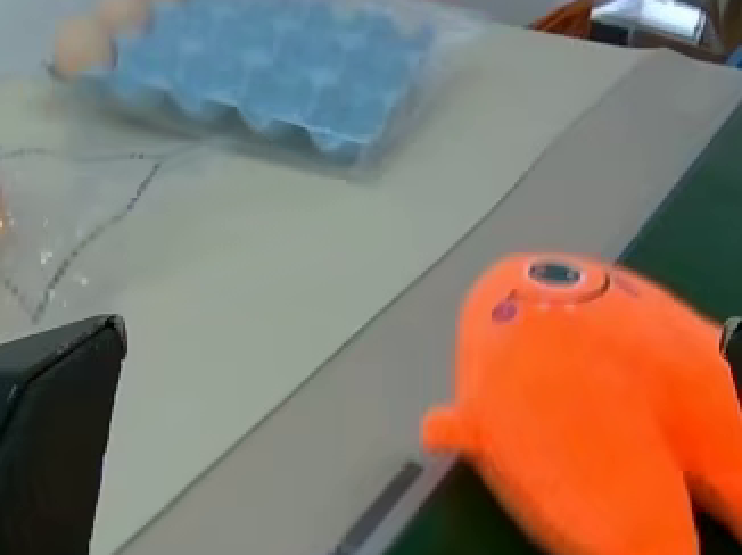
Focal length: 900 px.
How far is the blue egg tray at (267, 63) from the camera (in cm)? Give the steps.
True span ≈ 19.1 cm
Edge pixels: (139, 34), (409, 97)
Span in pixels = √((409 − 139)² + (97 − 34)²) = 277 px
Distance from the camera = focal length × true span ÷ span in pixels = 900 × 19.1 ÷ 277 = 62.1 cm
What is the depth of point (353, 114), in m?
0.546
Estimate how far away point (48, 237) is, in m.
0.440
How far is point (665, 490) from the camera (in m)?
0.196
